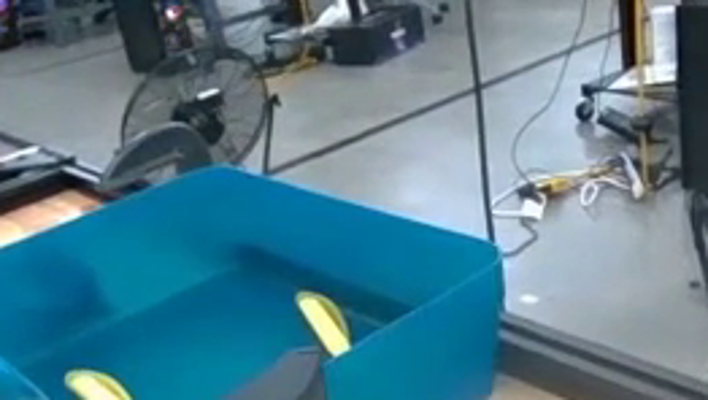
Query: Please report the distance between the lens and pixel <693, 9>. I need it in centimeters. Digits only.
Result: 229.2
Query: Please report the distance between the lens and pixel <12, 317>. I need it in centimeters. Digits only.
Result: 50.3
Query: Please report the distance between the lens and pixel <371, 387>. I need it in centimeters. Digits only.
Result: 33.9
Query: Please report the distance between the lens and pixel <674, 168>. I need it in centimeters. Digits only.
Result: 273.4
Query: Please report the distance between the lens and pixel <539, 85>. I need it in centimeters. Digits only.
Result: 389.3
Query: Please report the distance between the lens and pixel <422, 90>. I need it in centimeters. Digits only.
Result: 419.9
